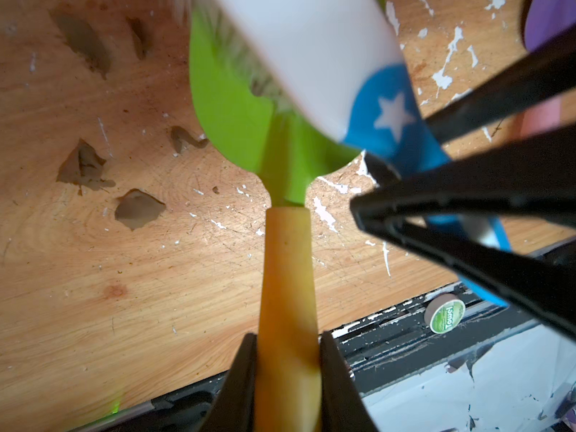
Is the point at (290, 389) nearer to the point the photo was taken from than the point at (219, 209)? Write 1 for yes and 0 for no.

1

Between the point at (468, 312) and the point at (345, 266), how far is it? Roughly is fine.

~19 centimeters.

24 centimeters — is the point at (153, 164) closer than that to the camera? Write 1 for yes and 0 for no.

1

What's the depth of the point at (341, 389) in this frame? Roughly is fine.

~7 centimeters.

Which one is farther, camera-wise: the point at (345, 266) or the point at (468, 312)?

The point at (468, 312).

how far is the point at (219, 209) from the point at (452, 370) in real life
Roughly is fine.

~38 centimeters.

